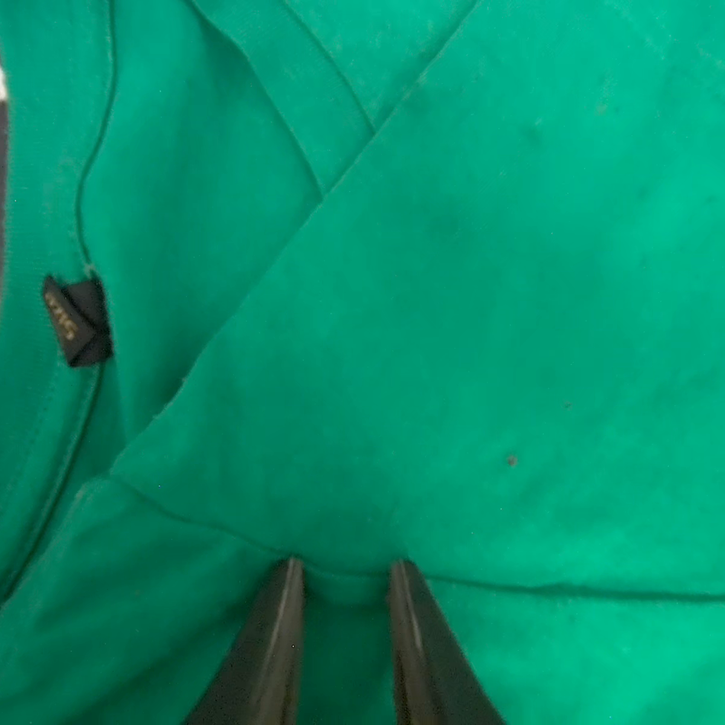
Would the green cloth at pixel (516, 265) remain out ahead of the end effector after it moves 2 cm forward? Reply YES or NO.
YES

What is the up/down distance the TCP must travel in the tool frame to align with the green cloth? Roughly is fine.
In the gripper frame, the vertical correction needed to align with the green cloth is 6 cm up.

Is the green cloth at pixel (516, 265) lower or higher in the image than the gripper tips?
In the image, the green cloth at pixel (516, 265) appears higher than the gripper tips.

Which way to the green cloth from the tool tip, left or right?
In the photo, the green cloth is found to the right of the gripper.

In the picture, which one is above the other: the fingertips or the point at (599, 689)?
In the picture, the fingertips are above the point at (599, 689).

